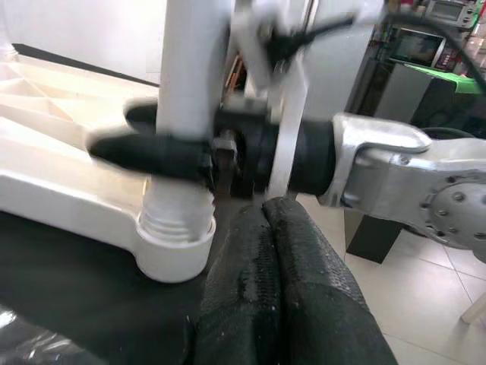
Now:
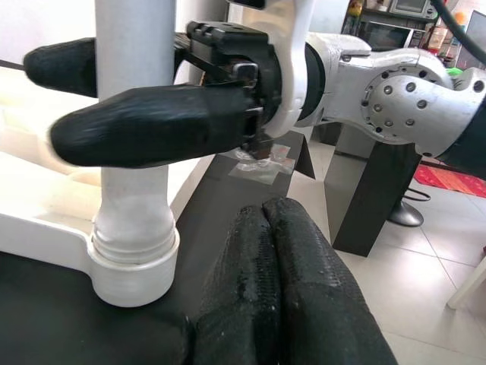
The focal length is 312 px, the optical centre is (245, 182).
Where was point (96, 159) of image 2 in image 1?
moved
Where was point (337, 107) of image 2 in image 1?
moved
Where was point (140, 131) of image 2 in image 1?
moved
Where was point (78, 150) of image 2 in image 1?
moved
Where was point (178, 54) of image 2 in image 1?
moved
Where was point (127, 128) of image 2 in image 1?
moved
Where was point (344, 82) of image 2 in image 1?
moved
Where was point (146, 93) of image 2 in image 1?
moved
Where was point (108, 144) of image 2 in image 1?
moved
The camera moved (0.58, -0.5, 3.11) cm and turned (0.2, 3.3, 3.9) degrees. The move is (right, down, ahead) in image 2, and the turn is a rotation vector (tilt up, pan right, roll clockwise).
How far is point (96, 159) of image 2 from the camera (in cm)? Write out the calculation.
Match in image 1: it moved, so can't triangulate
Estimated depth ~ 9.4 cm
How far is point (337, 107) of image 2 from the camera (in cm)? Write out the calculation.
Match in image 1: it moved, so can't triangulate
Estimated depth ~ 20.5 cm
